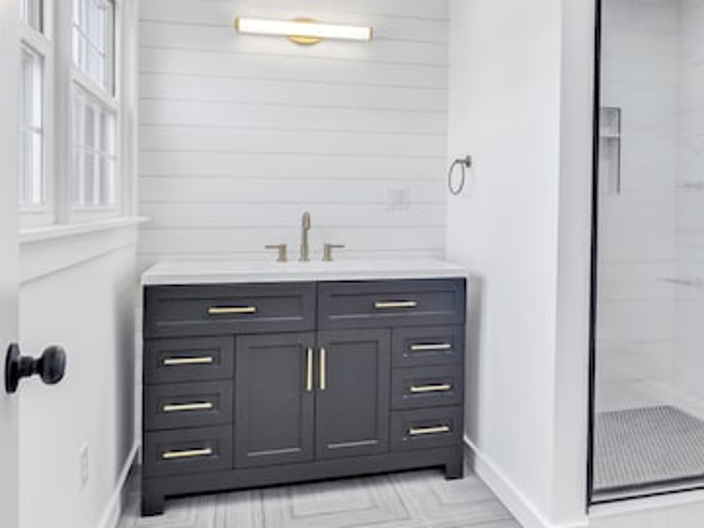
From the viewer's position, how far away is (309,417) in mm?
2862

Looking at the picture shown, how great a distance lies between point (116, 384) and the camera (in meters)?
2.72

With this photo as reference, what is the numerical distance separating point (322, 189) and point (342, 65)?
0.66 meters

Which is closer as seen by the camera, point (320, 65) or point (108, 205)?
point (108, 205)

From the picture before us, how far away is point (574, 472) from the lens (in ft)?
7.63

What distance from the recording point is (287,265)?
10.1 ft

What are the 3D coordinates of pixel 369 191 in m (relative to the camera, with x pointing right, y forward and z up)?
(0.10, 3.45, 0.38)

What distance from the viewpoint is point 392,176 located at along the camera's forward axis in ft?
11.4

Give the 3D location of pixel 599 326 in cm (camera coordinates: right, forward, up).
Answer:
(93, 238, -23)

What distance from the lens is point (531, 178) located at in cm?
250

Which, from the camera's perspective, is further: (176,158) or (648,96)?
(176,158)

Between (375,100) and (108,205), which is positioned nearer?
(108,205)

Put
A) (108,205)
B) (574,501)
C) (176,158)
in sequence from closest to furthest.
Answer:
(574,501) → (108,205) → (176,158)

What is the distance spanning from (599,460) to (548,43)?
1.57 meters

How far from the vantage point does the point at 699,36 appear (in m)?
2.45

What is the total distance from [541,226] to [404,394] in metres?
1.02

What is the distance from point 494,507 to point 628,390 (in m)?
0.75

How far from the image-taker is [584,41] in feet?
7.37

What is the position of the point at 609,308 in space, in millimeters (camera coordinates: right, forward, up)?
(975, 2400, -170)

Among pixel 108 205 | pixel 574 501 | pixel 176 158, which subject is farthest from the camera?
pixel 176 158

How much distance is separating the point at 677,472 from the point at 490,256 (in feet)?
3.82

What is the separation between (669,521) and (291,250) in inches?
82.5

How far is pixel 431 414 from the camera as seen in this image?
9.73 ft
